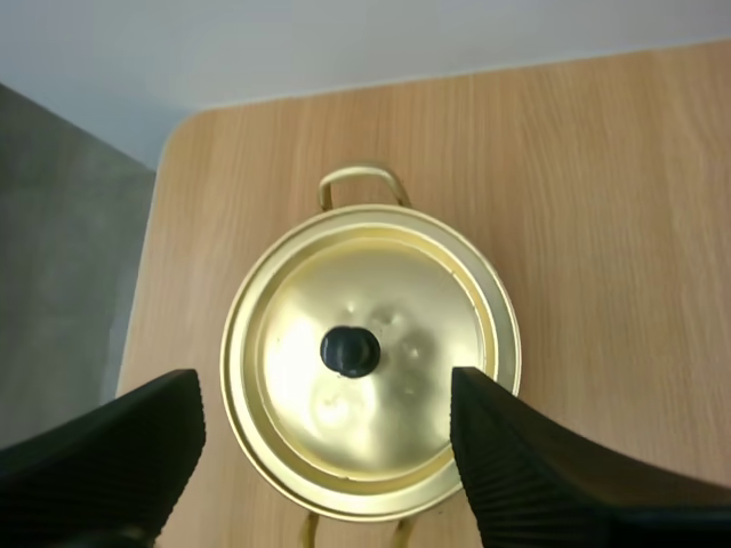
Measure the straight-line distance from pixel x=310, y=184 to the loop handle at x=362, y=184.
0.046 m
Of pixel x=406, y=262 and pixel x=489, y=43, which has the smaller depth?
pixel x=406, y=262
Depth to pixel x=489, y=529, please.
0.089 m
Please verify whether the lens is less than 0.64 m from the loop handle at x=362, y=184.
yes
